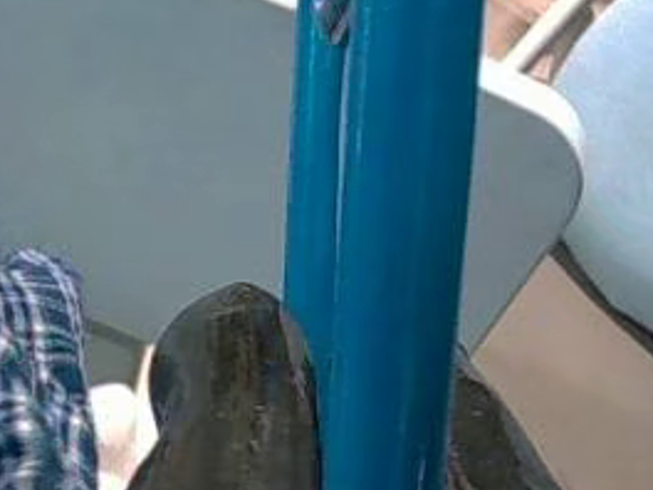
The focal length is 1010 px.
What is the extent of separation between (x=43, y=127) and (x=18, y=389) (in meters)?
0.245

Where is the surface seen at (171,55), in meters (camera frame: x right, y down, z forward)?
(-0.062, -0.075, 0.407)

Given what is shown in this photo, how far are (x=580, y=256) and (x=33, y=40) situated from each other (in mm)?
425

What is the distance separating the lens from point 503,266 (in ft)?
1.378

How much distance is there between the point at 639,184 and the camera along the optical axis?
0.675 meters

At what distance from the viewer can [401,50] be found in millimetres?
60

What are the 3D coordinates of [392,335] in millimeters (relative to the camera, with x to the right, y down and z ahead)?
(4, 5, 59)

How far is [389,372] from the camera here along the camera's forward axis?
0.193 ft

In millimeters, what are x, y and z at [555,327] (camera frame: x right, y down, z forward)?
(145, 54, 660)

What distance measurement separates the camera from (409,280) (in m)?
0.059

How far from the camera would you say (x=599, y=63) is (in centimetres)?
71.4

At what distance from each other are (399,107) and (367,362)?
1.5 centimetres

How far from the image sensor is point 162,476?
0.216ft

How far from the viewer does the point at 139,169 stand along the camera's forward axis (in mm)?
436

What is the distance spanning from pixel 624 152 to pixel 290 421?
0.648m

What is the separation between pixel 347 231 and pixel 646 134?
65.0cm

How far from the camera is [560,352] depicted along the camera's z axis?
64.4 cm
